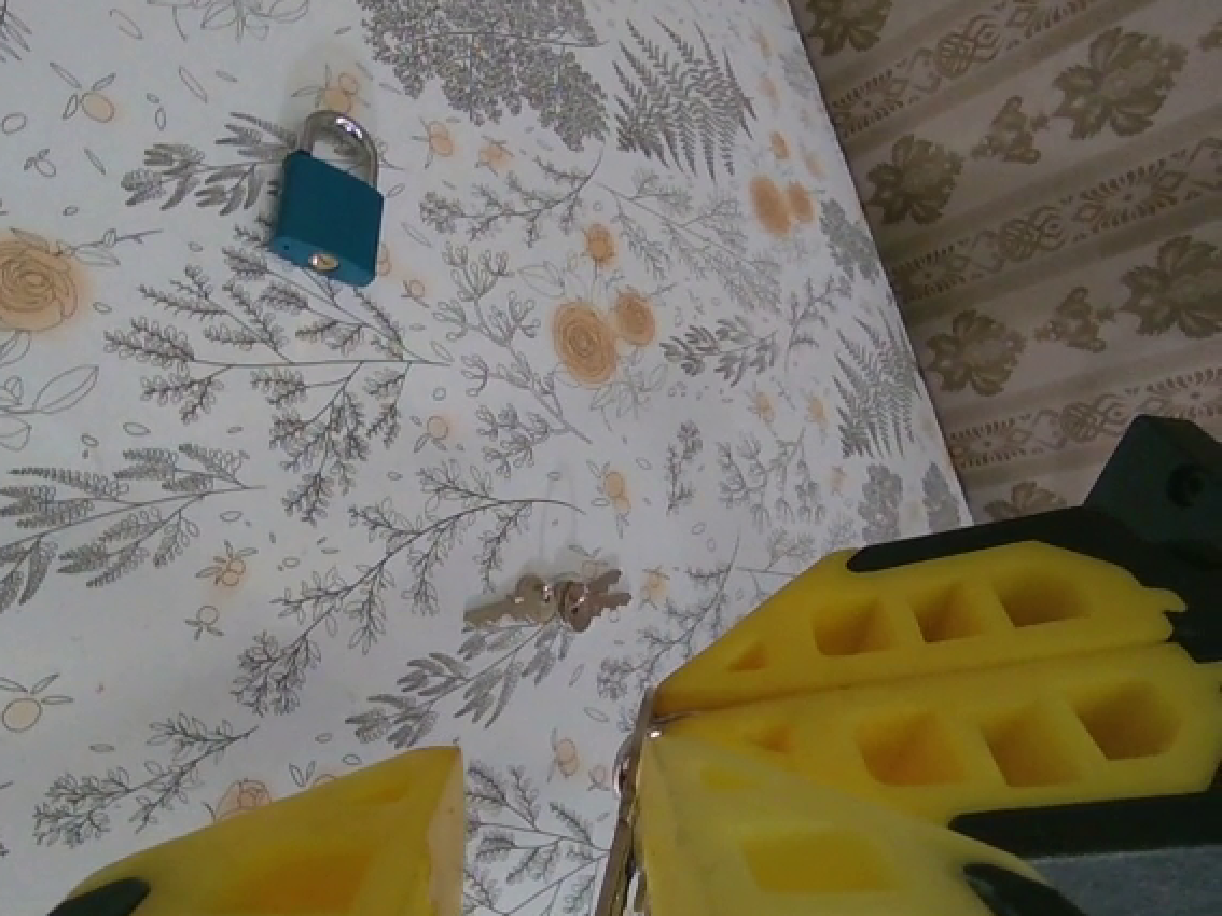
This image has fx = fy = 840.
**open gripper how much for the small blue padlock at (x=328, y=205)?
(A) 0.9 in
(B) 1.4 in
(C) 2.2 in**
B

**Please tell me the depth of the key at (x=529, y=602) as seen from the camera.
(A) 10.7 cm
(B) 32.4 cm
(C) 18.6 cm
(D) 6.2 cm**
B

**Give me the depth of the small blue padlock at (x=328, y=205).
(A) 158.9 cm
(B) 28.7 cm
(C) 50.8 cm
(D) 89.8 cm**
B

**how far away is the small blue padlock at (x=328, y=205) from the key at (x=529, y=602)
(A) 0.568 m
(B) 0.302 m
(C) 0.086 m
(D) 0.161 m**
D

